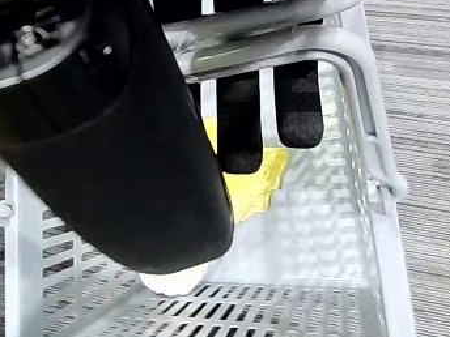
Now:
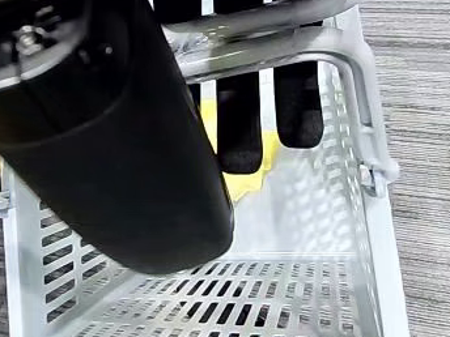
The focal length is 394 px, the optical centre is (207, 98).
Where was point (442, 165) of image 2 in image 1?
[427, 173]
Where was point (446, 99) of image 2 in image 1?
[433, 107]
